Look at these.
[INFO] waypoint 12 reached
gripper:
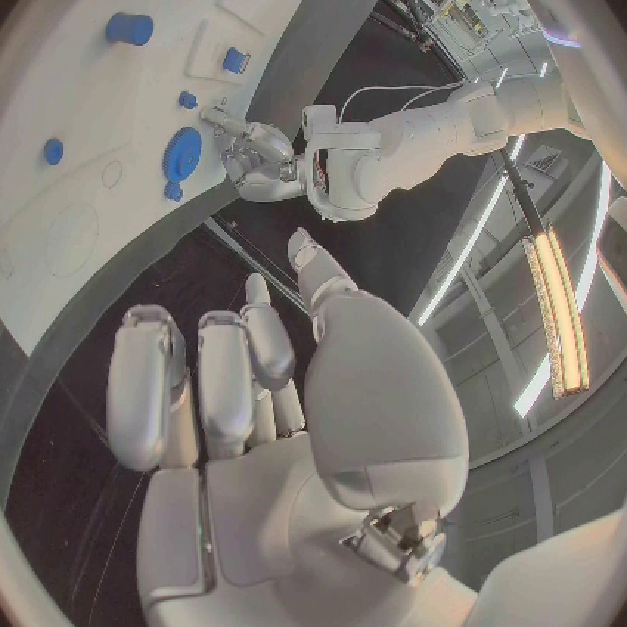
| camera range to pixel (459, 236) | 284.5 centimeters. |
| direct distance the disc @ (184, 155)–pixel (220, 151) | 10.1 centimeters. |
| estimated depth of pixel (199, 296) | 78.2 centimeters. |
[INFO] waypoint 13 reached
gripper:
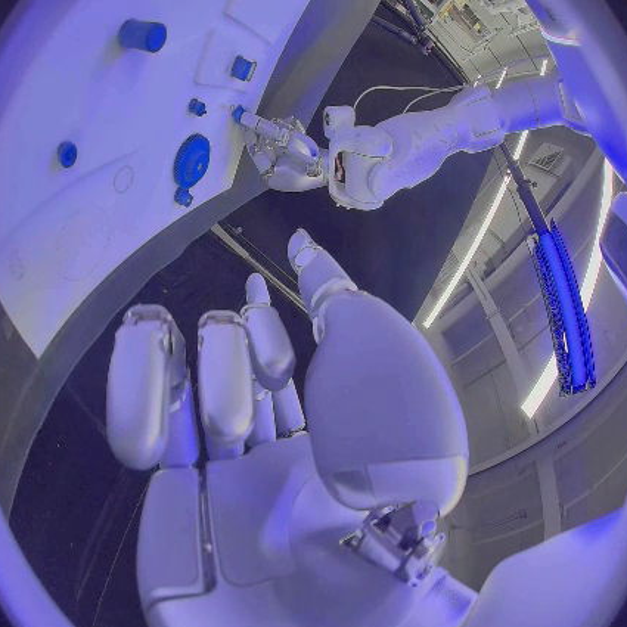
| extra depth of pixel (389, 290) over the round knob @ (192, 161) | 103.6 centimeters. |
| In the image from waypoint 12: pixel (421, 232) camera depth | 111.7 centimeters. |
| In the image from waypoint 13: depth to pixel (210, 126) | 19.6 centimeters. |
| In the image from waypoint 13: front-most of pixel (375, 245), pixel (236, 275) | Pixel (236, 275). |
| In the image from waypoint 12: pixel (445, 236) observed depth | 112.8 centimeters. |
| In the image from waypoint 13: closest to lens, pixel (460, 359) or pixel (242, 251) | Pixel (242, 251). |
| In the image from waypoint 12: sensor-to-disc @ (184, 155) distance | 18.0 centimeters. |
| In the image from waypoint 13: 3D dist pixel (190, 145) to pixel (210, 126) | 4.5 centimeters. |
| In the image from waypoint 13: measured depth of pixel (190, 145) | 17.6 centimeters. |
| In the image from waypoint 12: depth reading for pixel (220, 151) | 26.1 centimeters. |
